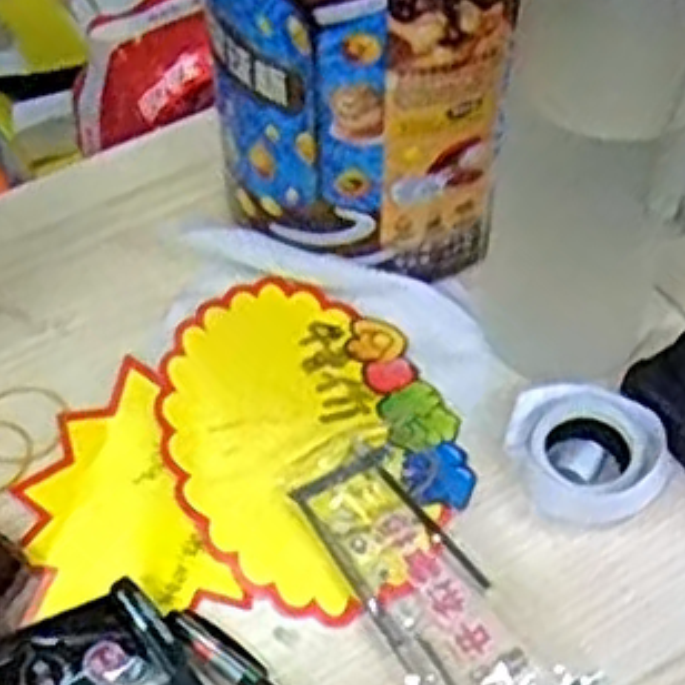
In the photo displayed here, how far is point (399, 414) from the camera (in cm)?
52.6

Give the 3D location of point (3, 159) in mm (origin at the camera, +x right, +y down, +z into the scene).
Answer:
(-272, -146, 1029)

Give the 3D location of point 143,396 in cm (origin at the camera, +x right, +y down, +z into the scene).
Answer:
(-8.4, 2.3, 53.2)

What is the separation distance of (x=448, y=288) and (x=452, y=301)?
0.043 ft

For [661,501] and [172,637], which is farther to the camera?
[661,501]

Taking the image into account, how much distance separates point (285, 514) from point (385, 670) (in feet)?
0.249

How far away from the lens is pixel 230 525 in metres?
0.498

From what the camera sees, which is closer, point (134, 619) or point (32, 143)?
point (134, 619)

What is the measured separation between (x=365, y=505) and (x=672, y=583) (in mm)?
125

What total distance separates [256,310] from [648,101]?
0.688ft

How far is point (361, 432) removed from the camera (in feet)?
1.704

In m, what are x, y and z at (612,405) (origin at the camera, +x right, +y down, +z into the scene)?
(0.111, 0.026, 0.513)

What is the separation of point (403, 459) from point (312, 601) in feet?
0.234

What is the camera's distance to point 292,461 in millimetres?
512

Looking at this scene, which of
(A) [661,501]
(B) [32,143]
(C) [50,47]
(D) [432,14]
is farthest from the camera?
(C) [50,47]

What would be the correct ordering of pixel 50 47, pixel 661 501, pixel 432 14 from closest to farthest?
pixel 432 14, pixel 661 501, pixel 50 47

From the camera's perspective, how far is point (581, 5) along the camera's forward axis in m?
0.410

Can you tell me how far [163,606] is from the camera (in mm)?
478

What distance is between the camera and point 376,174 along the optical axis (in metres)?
0.511

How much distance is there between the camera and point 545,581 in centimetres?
48.6

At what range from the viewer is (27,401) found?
1.761ft

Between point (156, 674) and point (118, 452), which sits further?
point (118, 452)

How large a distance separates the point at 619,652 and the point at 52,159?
2.250 feet
